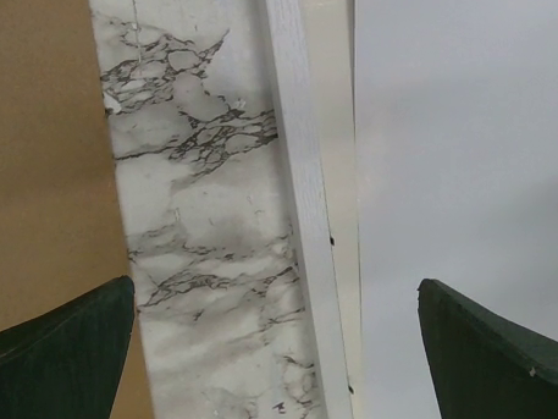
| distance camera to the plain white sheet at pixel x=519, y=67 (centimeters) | 25.3 |
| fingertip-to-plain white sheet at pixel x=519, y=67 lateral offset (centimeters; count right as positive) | +12.5 |
